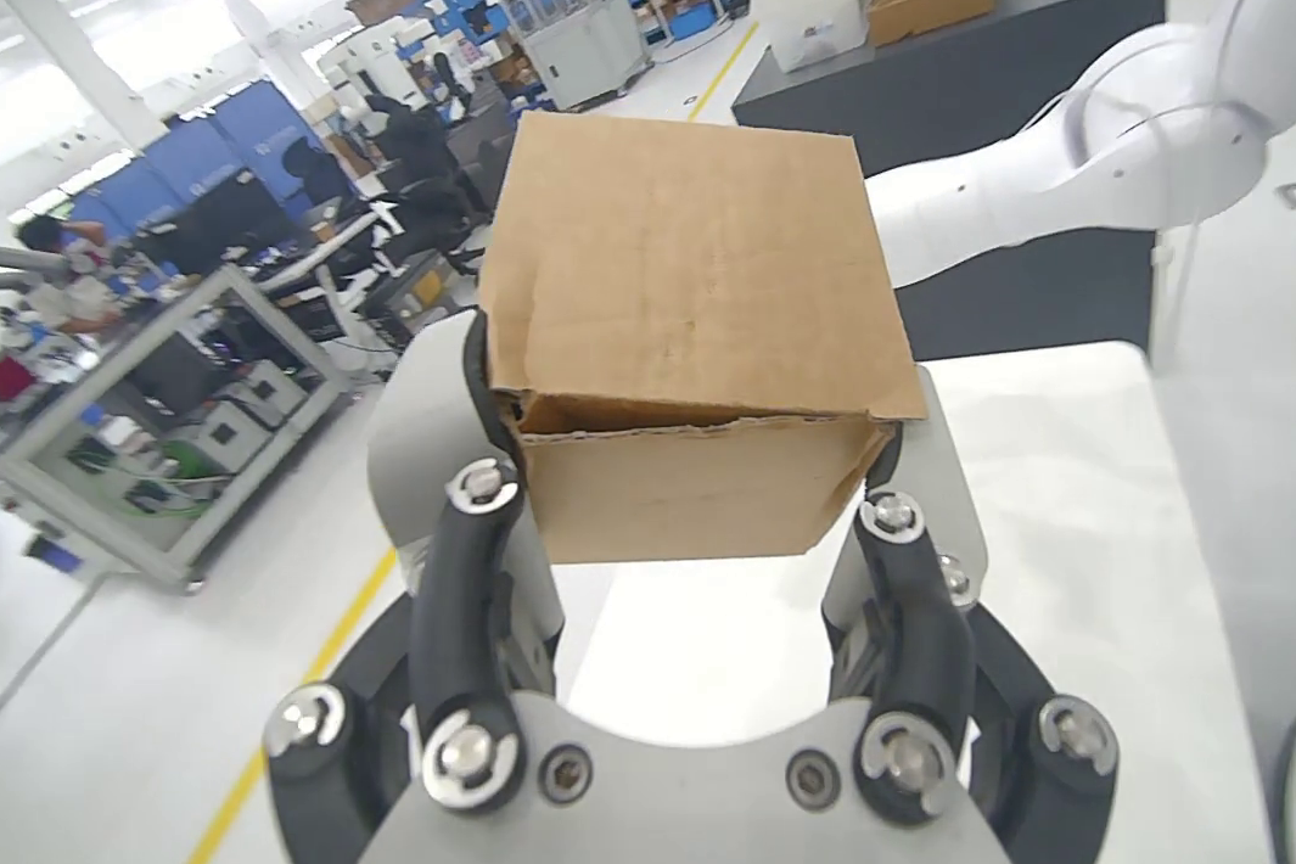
width of the carton in scene: 7.8 cm
